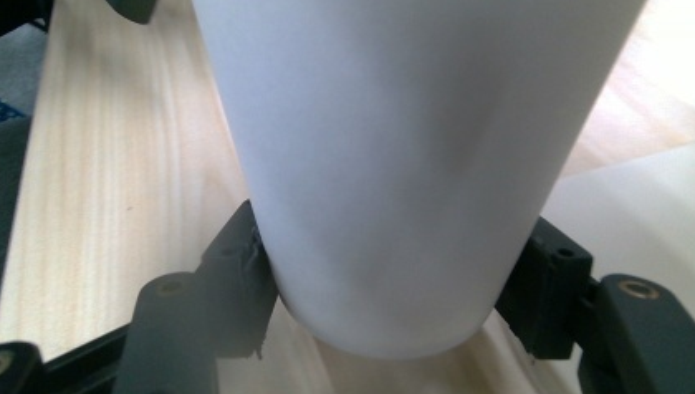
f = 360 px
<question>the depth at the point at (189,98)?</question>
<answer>Maybe 17.5 cm.</answer>
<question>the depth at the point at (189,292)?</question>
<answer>Maybe 6.1 cm.</answer>
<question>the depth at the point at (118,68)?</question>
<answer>Maybe 18.7 cm.</answer>
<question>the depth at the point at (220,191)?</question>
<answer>Maybe 14.2 cm.</answer>
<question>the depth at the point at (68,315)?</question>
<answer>Maybe 11.2 cm.</answer>
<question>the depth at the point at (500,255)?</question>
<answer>Maybe 6.1 cm.</answer>
